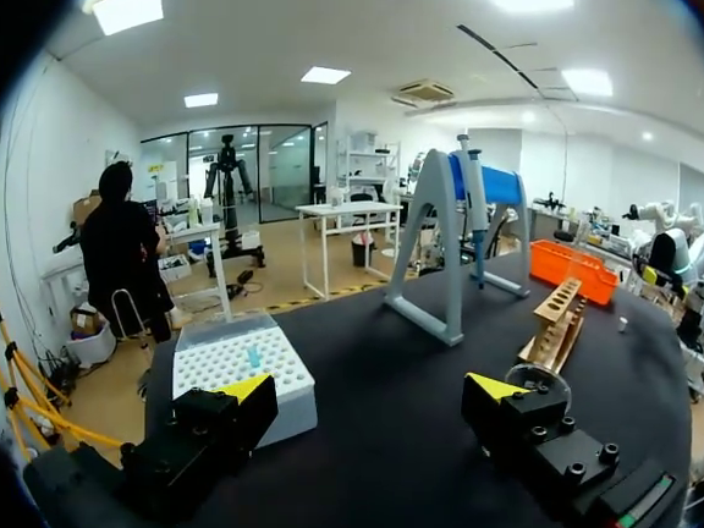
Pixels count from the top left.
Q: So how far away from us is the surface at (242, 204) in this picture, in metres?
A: Roughly 5.286 metres from the viewpoint.
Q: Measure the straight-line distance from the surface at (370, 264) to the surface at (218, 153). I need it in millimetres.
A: My estimate is 4273 millimetres.
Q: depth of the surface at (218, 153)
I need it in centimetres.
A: It's about 467.9 centimetres away.
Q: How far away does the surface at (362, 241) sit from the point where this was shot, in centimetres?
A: Somewhere near 284.1 centimetres.
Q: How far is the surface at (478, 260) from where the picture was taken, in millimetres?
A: Around 349 millimetres.
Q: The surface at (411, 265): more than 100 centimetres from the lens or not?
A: yes
